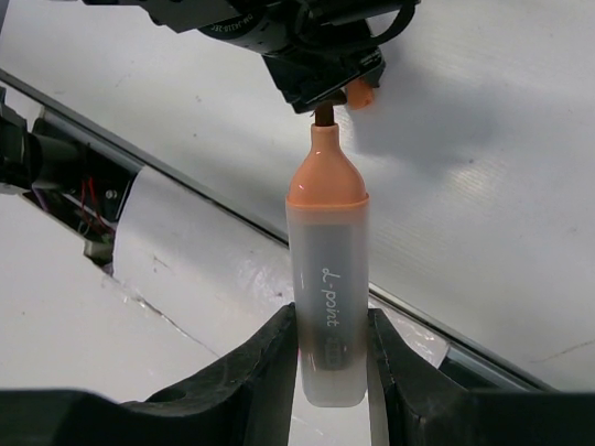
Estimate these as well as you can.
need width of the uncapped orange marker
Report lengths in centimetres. 2.2 cm.
